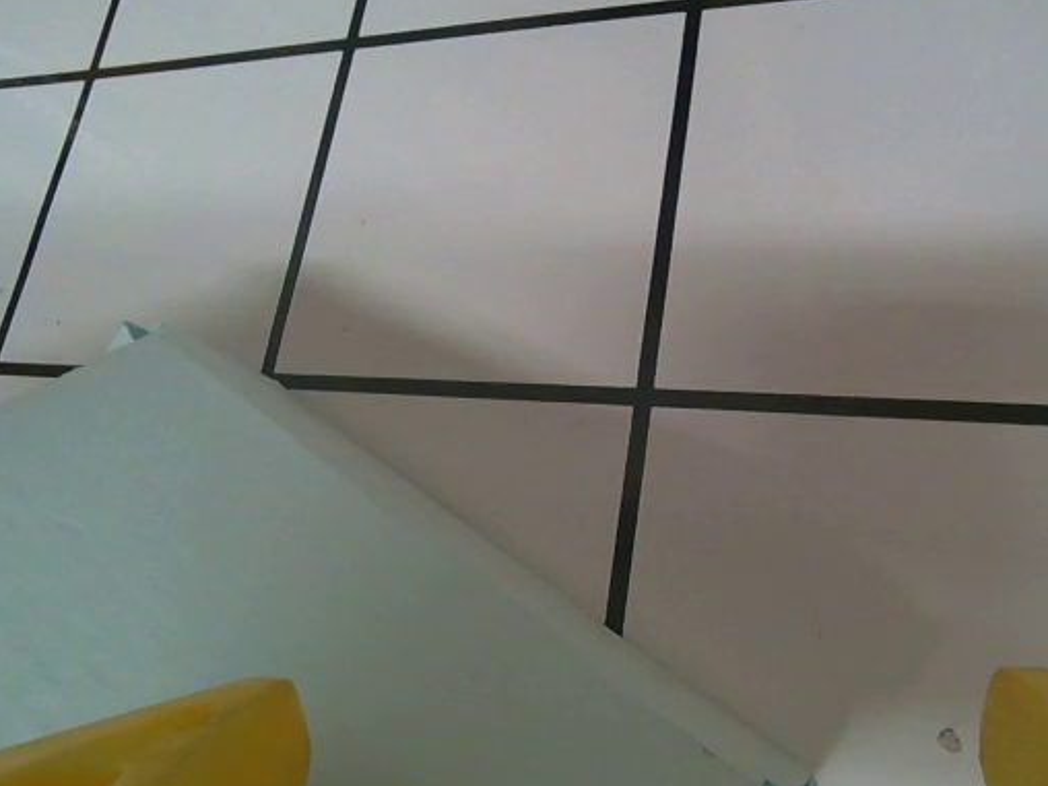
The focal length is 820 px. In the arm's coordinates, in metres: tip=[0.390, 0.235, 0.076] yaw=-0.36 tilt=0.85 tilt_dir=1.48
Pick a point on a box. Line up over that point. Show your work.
Box: pixel (335, 615)
Where the gripper would land: (739, 713)
Error right in the image ≈ -0.054 m
Error up in the image ≈ 0.015 m
Image right, in the arm's axes = (cos(yaw), sin(yaw)) = (cos(-0.36), sin(-0.36)) = (0.936, -0.352)
Image up, in the arm's axes = (-sin(yaw), cos(yaw)) = (0.352, 0.936)
Move = error right * image right + error up * image up = -0.054 * (0.936, -0.352) + 0.015 * (0.352, 0.936) = (-0.045, 0.033) m
Goal = tip + move = (0.390, 0.235) + (-0.045, 0.033) = (0.345, 0.268) m
Distance to move = sqrt((-0.045)^2 + 0.033^2) = 0.056 m
Lined up to begin with (within 0.02 m)? 0.056 >= 0.02, so no
